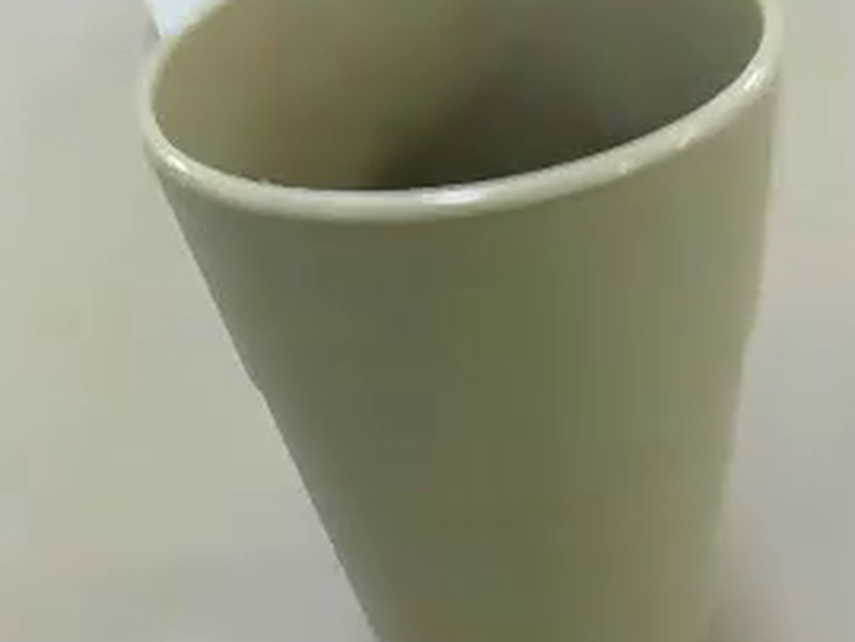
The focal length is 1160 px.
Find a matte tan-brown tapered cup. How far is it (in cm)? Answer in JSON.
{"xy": [459, 154], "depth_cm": 20.2}
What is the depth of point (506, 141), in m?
0.199
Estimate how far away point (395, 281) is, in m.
0.125
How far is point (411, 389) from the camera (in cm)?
13.9
